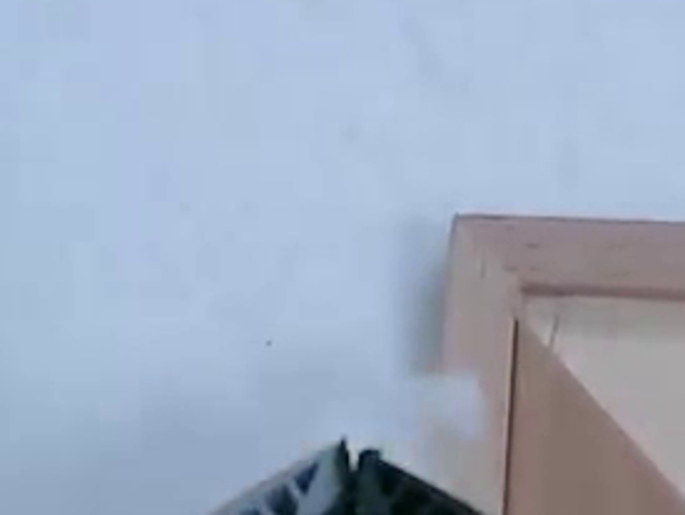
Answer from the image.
Operator: Give me the range from the camera to the spot at [678, 352].
Robot: The camera is 157 mm from the spot at [678, 352].
Operator: Determine whether the spot at [452, 177] is located at a distance greater than 320 mm from the camera.
Robot: No
Operator: How far does the spot at [462, 68] lie from the point of view of this shot?
Robot: It's 173 mm away.
Operator: Estimate how far the spot at [462, 68] lies from the spot at [270, 416] in the physical scene.
Robot: Estimated: 61 mm.
Operator: Estimate, in the real 3D scene, the distance from the spot at [678, 352] to the spot at [531, 317].
Robot: Around 21 mm, point to point.
Operator: I'd like the distance from the camera to the spot at [270, 416].
Robot: About 170 mm.
